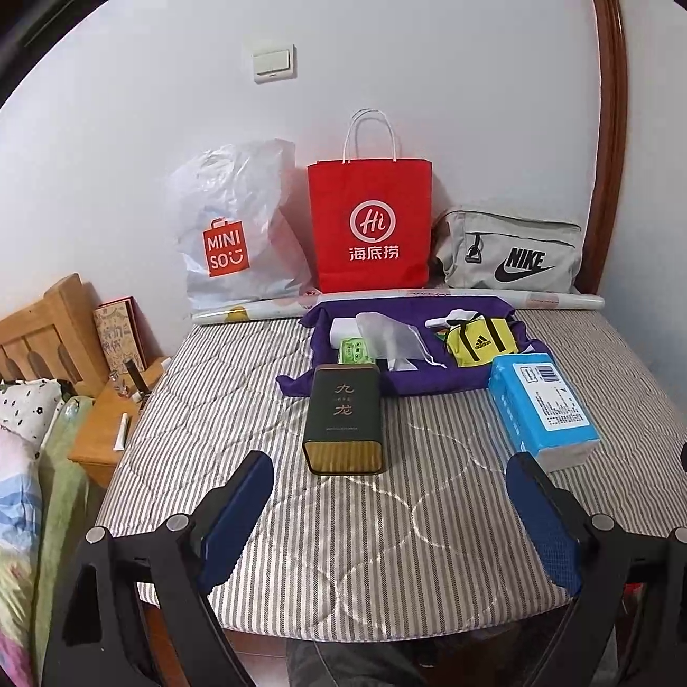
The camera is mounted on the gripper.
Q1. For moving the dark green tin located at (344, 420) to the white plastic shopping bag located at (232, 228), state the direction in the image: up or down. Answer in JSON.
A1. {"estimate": "up"}

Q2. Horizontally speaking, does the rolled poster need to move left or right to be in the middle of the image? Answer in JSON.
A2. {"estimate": "left"}

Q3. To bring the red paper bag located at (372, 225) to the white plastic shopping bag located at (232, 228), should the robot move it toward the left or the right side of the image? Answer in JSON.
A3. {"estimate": "left"}

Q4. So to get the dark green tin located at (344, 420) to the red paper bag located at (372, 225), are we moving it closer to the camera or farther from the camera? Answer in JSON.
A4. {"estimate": "farther"}

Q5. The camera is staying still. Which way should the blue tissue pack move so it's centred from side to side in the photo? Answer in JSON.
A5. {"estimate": "left"}

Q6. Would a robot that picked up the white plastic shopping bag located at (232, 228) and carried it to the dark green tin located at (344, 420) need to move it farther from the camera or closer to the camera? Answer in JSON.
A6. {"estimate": "closer"}

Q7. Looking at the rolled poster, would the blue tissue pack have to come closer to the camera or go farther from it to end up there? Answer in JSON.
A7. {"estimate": "farther"}

